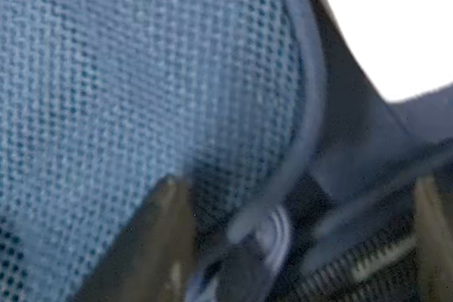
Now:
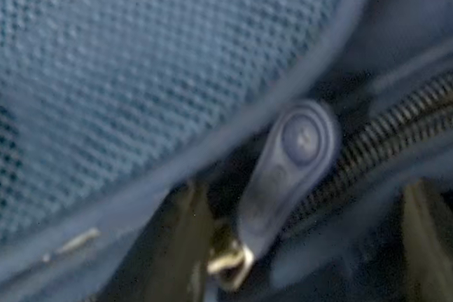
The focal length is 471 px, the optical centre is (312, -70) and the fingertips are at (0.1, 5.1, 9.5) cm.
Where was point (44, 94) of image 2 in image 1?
[42, 219]
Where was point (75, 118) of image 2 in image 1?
[70, 241]
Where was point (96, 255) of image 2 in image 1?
out of view
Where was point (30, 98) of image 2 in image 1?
[30, 222]
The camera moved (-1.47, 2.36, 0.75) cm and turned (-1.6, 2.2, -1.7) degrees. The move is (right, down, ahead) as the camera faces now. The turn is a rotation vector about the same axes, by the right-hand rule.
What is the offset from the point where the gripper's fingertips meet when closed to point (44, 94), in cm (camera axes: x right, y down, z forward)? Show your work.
Same point in image 1: (42, 219)
Lens distortion: small, but non-square pixels can throw off triangulation
Depth: about 9.0 cm
Right of the camera: about -5.1 cm
Down from the camera: about 2.9 cm
Offset = (right, down, depth) - fingertips = (-5.1, 2.9, 9.0) - (0.1, 5.1, 9.5) = (-5.2, -2.2, -0.5) cm
Between the fingers? no
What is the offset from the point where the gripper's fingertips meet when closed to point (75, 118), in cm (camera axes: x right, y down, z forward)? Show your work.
Same point in image 1: (70, 241)
Lens distortion: small, but non-square pixels can throw off triangulation
Depth: about 9.0 cm
Right of the camera: about -4.6 cm
Down from the camera: about 3.4 cm
Offset = (right, down, depth) - fingertips = (-4.6, 3.4, 9.0) - (0.1, 5.1, 9.5) = (-4.7, -1.7, -0.5) cm
Between the fingers? maybe
